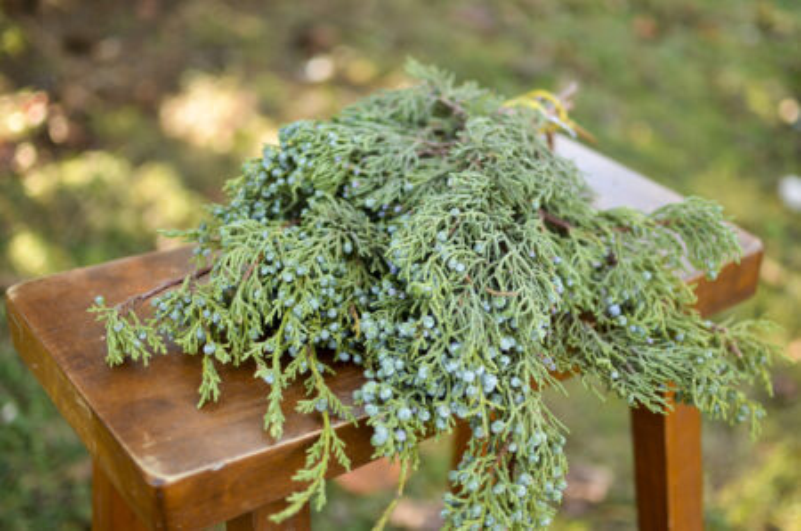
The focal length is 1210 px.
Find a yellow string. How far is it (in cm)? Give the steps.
Position in the image: (552, 114)
Endpoints: (520, 95), (582, 130)
Size in pixels = sqrt((582 - 520)^2 + (130 - 95)^2) = 71 px
True size: about 5.5 cm
Depth = focal length * true size / size in pixels = 1210 * 5.5 / 71 = 93.7 cm
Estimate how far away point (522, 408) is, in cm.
72.8
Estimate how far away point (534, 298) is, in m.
0.74
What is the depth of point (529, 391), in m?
0.72
